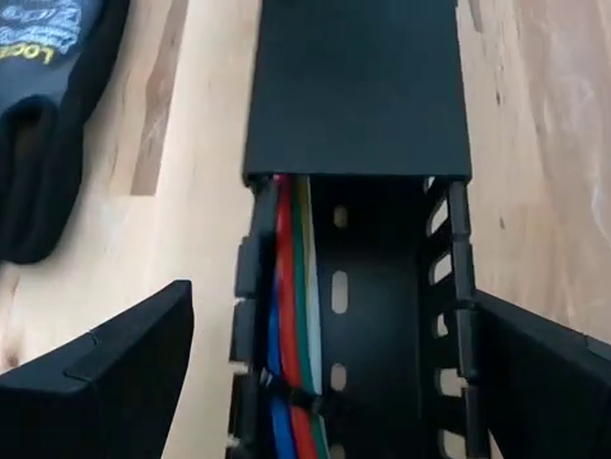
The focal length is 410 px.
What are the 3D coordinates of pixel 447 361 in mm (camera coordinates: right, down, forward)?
(34, 31, 99)

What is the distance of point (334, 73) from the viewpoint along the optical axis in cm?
10.1

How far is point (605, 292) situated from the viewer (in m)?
0.13

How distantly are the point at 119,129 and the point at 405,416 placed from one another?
0.14 metres

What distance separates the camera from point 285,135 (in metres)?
0.10

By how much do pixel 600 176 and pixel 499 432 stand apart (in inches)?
3.91

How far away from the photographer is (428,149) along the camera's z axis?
0.09m

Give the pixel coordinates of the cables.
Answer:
(292, 320)

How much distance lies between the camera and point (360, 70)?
3.97 inches

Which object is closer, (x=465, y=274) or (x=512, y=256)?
(x=465, y=274)

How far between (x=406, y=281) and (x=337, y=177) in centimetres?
4.5

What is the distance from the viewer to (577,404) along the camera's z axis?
0.07 meters

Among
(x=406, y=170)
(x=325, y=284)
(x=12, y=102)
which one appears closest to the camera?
(x=406, y=170)

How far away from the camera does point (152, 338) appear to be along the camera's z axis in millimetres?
77

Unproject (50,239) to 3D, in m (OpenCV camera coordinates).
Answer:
(-0.084, 0.003, 0.131)

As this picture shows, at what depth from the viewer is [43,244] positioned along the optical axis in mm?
129

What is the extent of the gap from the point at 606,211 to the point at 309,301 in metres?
0.10

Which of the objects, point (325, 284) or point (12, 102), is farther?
point (12, 102)
